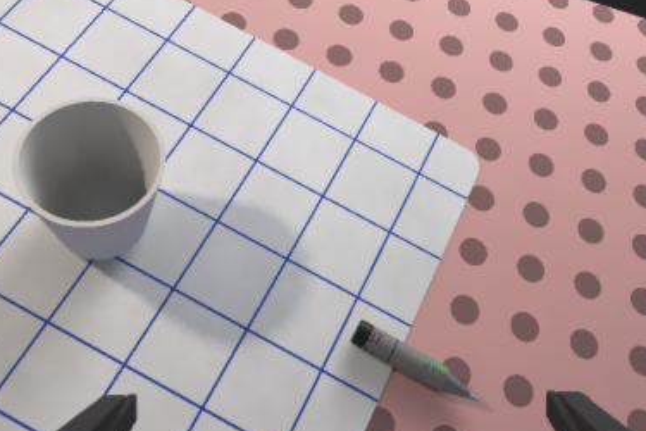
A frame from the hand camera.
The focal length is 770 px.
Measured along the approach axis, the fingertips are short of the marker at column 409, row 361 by 28.6 cm.
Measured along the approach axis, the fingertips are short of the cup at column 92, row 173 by 31.9 cm.
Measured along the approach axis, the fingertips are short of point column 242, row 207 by 33.9 cm.
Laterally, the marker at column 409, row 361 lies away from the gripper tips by 4.0 cm to the right.
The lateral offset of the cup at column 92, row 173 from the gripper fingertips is 15.8 cm to the left.
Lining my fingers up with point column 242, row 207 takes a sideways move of 6.7 cm to the left.
